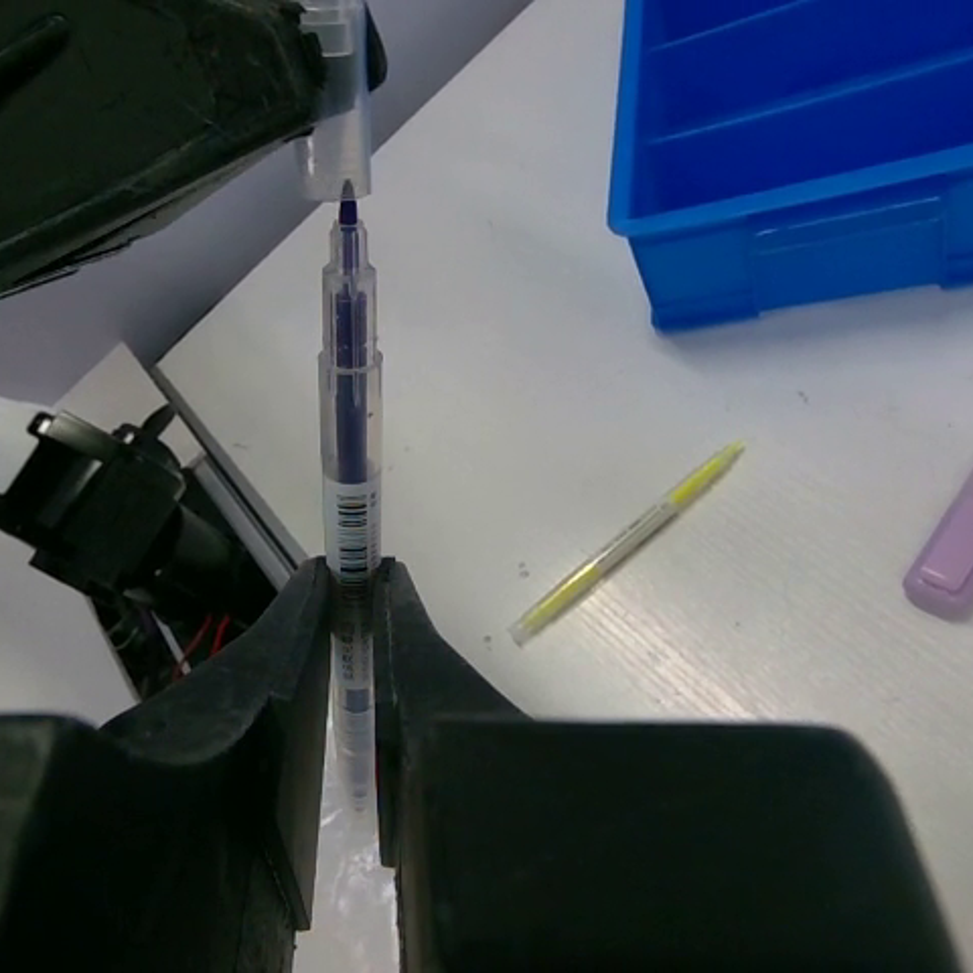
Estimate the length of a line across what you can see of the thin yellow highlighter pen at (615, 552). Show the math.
Physical size ≈ 14.4 cm
Endpoints: (513, 638), (742, 448)
Apparent size = √((742 − 513)² + (638 − 448)²) = 298 px
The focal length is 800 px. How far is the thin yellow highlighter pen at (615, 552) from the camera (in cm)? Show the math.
Distance = focal length × physical size / apparent size = 800 × 14.4 / 298 = 38.7 cm
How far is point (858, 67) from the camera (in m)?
0.453
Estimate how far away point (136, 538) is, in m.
0.400
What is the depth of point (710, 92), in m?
0.483
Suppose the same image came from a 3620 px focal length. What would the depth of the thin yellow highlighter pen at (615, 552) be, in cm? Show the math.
Distance = focal length × physical size / apparent size = 3620 × 14.4 / 298 = 174.9 cm
